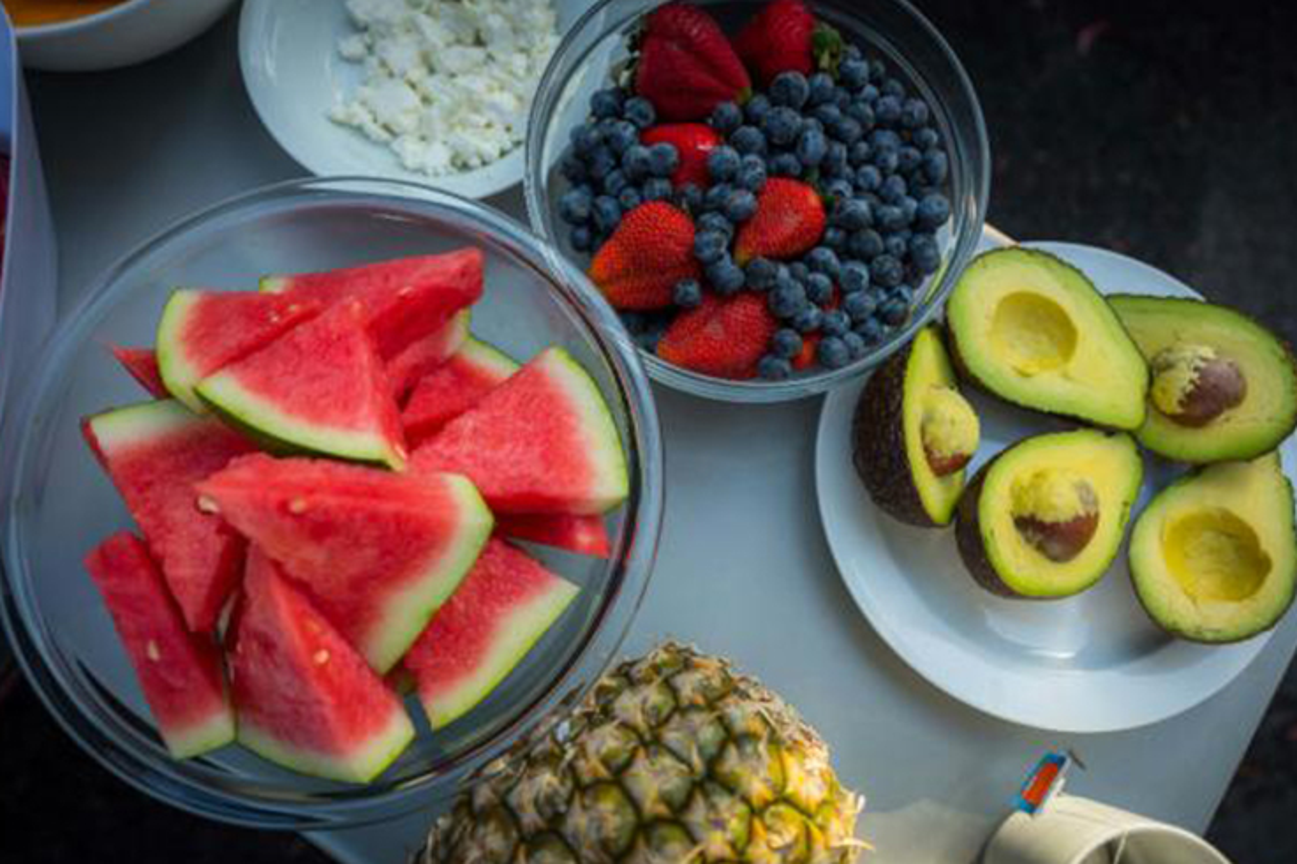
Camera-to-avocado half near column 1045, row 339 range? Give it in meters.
0.918 metres
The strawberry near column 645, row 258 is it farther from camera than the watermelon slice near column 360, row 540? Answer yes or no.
yes
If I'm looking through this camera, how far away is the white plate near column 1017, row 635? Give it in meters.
0.922 metres
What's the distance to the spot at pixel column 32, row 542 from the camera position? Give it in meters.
0.822 metres
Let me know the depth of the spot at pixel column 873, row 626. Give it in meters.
0.917 metres
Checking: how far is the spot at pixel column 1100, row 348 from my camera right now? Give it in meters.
0.903 metres
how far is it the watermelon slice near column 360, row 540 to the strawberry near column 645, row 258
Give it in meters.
0.198 metres
